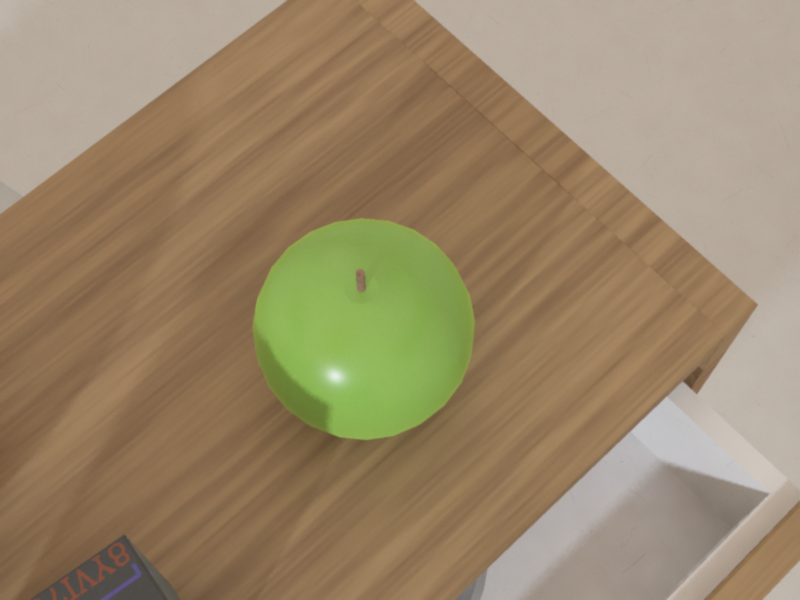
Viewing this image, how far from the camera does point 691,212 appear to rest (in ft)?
5.626

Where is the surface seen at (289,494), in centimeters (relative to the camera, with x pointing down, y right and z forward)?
(5.9, -3.4, 38.2)

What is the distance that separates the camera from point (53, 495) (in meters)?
0.382

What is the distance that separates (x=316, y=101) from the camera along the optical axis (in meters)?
0.436

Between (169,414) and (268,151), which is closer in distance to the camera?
(169,414)

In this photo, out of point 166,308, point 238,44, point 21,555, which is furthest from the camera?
point 238,44

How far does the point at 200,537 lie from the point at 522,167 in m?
0.162

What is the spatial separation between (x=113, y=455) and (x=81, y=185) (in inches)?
3.77

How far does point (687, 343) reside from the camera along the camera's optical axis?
401mm

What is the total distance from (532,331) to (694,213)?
1.366 m

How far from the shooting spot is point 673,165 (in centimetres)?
174.3

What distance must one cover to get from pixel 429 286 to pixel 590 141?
145.0cm

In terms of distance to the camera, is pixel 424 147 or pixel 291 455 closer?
pixel 291 455

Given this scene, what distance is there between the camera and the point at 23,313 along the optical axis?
40.5cm

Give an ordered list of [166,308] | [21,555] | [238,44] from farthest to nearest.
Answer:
1. [238,44]
2. [166,308]
3. [21,555]

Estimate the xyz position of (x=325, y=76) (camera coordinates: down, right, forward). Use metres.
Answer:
(-0.078, -0.026, 0.440)

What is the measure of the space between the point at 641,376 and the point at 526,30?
149.7cm

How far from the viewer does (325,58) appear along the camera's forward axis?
443mm

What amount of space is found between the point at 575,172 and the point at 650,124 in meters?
1.391

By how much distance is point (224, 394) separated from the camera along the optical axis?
0.394 meters

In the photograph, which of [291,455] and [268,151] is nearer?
[291,455]

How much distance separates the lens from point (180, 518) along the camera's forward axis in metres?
0.379

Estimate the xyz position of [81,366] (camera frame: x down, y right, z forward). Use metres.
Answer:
(0.021, -0.101, 0.398)
